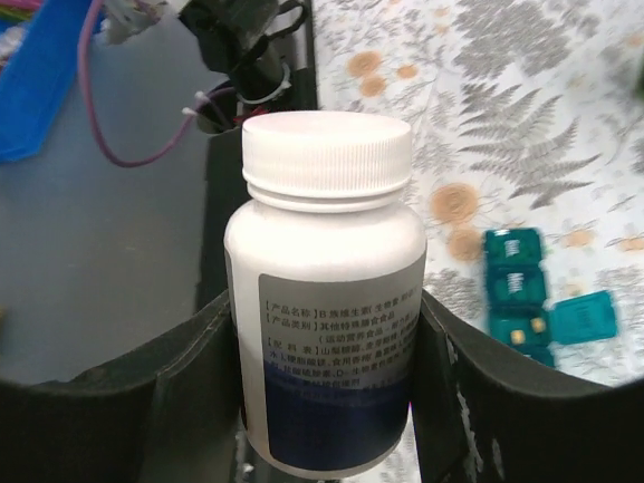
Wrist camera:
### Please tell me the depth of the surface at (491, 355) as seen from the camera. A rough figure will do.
About 85 mm

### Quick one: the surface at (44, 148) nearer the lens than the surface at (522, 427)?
No

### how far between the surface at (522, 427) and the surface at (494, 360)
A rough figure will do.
About 30 mm

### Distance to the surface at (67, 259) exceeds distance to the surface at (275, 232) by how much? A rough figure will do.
About 414 mm

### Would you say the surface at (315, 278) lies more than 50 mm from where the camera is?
Yes

